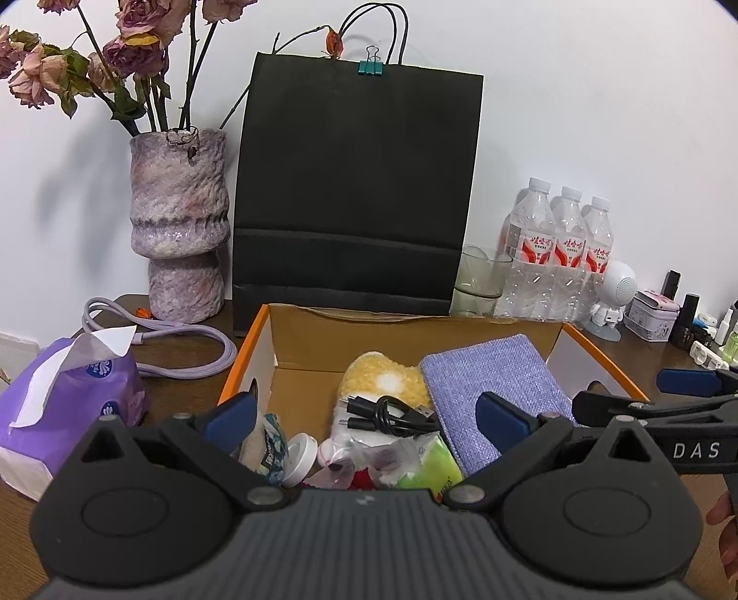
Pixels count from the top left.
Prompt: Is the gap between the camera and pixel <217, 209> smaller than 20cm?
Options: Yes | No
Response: No

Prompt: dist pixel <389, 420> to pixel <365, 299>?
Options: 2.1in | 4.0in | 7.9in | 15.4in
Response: 7.9in

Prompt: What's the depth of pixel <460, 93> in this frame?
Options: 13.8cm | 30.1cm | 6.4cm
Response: 30.1cm

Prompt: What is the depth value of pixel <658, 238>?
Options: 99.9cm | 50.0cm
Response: 50.0cm

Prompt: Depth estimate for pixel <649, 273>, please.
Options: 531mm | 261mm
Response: 531mm

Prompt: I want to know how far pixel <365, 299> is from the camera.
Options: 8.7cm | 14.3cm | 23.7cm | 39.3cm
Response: 39.3cm

